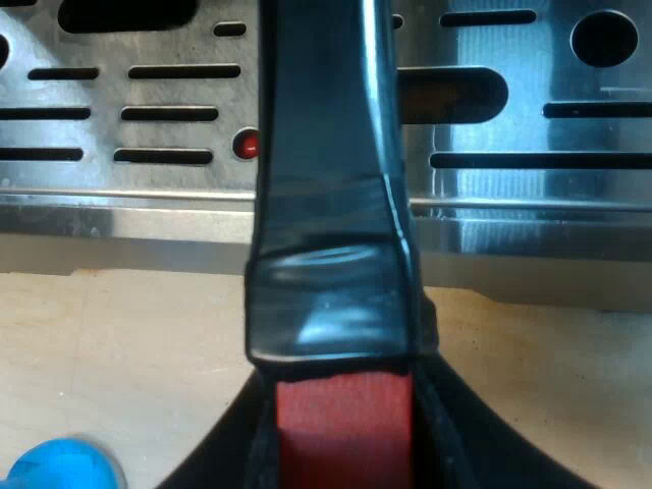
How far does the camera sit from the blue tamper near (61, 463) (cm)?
23.8 centimeters.
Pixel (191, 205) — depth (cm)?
20.8 centimeters.
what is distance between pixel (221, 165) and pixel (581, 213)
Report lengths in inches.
4.4 inches.
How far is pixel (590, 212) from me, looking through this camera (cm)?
17.7 centimeters.
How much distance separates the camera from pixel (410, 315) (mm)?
93 millimeters.
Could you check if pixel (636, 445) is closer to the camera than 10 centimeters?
Nope.
